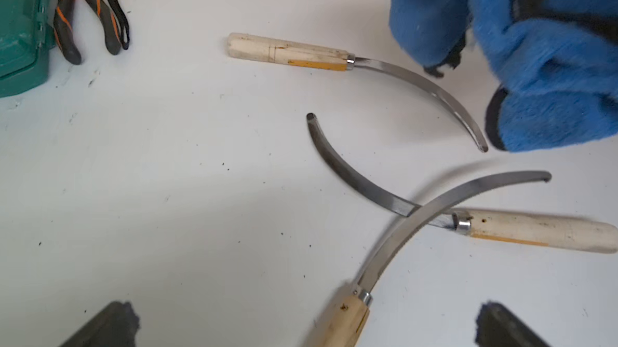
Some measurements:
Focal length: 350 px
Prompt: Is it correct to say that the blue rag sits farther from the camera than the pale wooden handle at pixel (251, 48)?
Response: No

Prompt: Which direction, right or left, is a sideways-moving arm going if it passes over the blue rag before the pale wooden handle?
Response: Left

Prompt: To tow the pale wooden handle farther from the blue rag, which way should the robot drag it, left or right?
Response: Left

